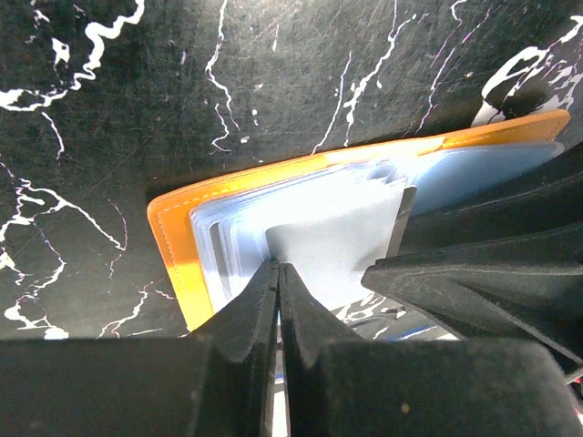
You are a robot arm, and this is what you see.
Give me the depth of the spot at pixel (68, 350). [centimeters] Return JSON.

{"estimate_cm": 3.2}

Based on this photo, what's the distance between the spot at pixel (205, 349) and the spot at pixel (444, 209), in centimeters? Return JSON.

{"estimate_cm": 14.8}

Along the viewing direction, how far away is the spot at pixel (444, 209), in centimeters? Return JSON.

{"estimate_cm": 16.4}

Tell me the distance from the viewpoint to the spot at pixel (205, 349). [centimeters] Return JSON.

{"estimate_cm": 3.5}

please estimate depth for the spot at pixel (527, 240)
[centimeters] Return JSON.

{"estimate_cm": 12.9}

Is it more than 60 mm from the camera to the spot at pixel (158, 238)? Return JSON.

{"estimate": true}

